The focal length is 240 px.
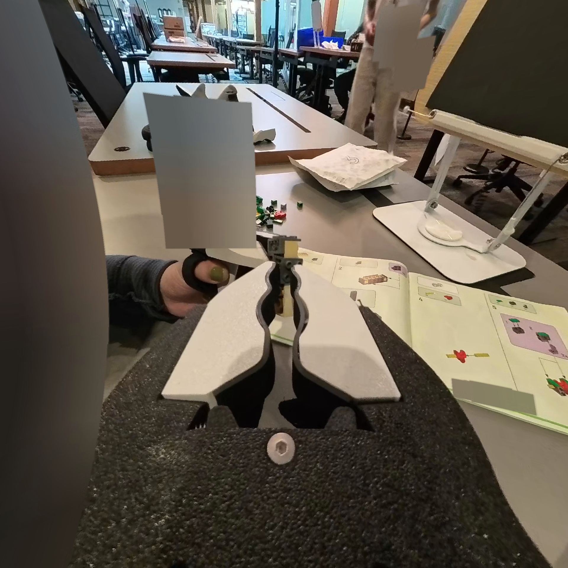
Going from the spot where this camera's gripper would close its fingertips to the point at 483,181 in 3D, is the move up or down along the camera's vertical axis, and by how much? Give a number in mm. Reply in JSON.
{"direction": "up", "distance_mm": 1009}

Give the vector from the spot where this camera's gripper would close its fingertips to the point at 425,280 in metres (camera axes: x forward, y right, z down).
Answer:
(0.204, 0.206, 0.004)

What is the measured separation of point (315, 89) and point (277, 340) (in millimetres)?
4355

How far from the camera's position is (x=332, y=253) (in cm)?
38.7

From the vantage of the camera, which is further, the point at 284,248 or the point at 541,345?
the point at 541,345

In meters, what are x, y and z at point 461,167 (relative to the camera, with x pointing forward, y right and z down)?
(2.589, 1.930, -1.265)

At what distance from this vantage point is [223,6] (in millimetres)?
4594

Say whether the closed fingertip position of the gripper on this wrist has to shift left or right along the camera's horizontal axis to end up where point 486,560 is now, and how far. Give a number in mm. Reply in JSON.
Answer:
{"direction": "right", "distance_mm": 31}

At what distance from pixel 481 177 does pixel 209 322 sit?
2836 mm

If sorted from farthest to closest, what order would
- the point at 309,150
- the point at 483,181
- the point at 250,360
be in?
the point at 483,181
the point at 309,150
the point at 250,360

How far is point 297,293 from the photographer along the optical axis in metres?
0.10

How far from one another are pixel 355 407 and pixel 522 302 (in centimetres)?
40.8

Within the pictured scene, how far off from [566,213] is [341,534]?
3.09 metres

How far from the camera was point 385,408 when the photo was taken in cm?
6.1

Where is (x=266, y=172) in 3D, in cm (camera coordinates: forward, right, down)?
(59.9, -4.5, -28.0)

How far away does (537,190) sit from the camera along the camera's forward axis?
306 millimetres

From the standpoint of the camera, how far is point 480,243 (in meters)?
0.42

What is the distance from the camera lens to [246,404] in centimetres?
7.2

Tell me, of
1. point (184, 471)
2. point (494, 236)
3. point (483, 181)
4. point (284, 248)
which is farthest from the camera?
point (483, 181)

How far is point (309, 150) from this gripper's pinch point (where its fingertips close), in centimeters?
62.7

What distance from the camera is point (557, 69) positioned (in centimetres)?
26.4

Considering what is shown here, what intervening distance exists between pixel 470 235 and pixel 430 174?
2546 mm

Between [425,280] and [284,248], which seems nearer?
[284,248]

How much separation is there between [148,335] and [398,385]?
10.90 inches

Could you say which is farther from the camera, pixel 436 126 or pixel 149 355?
pixel 436 126

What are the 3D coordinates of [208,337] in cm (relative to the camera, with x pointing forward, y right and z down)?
(8.0, -2.5, 1.8)

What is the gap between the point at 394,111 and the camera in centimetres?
193.3
